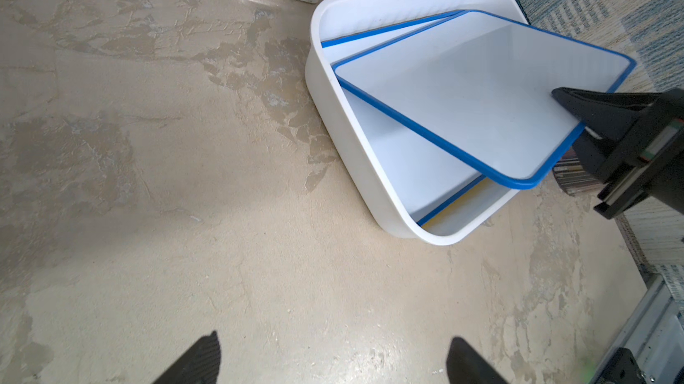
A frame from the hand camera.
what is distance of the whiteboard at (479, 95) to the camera 26.9 centimeters
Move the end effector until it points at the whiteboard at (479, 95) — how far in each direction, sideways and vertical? 14.0 centimeters right, then 4.7 centimeters up
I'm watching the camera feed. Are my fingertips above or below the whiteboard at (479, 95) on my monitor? below
